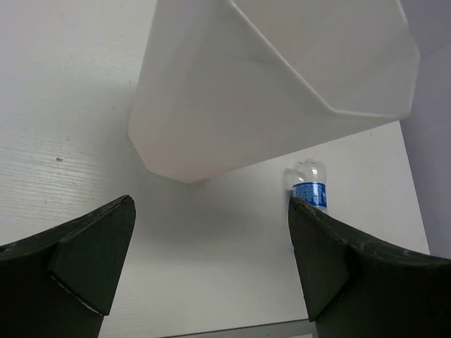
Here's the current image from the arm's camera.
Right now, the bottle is 14.6 inches from the gripper tips.
